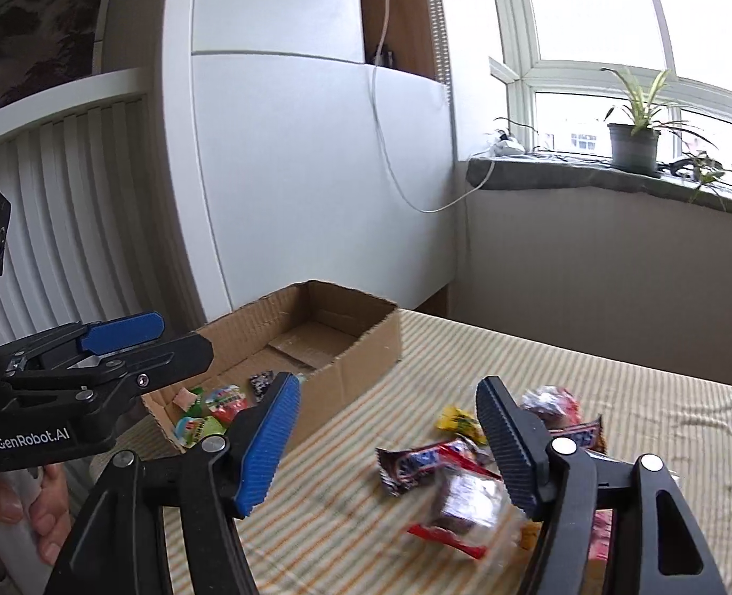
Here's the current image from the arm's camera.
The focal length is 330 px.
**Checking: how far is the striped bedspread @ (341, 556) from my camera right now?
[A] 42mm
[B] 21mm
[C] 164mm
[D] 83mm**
[C]

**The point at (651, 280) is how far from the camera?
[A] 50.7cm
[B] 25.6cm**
[A]

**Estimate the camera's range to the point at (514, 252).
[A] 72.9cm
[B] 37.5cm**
[A]

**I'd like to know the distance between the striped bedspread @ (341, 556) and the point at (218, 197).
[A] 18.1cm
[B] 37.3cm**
[B]

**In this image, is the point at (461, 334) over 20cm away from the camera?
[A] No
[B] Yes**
[B]

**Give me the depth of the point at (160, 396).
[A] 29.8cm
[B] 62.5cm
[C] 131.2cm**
[A]

